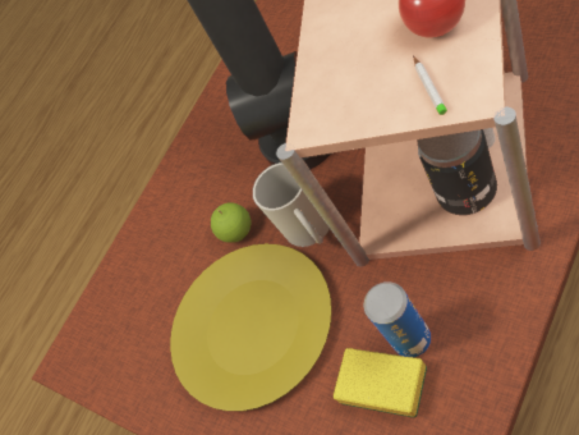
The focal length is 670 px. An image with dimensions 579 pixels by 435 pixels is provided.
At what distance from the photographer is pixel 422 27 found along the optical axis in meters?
0.72

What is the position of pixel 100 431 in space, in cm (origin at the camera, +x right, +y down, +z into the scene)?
(-48.8, 55.6, 174.6)

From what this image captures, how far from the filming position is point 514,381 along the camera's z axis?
799 millimetres

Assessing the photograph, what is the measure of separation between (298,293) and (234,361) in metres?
0.14

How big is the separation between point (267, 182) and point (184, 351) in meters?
0.28

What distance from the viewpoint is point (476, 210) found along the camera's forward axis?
908mm

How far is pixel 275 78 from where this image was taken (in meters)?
0.99

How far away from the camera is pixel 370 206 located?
99.7cm

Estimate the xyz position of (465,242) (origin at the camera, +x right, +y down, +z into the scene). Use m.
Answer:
(0.242, 0.034, 0.904)

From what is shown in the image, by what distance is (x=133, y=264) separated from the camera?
3.784 ft

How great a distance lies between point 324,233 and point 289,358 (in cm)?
20.1

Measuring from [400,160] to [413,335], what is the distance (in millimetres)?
309

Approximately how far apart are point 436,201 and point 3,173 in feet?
6.35

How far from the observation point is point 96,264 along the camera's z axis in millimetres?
2052

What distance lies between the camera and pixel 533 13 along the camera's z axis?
3.527ft

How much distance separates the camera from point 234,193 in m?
1.14

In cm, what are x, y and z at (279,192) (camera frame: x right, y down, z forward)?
(-1.4, -3.7, 102.7)
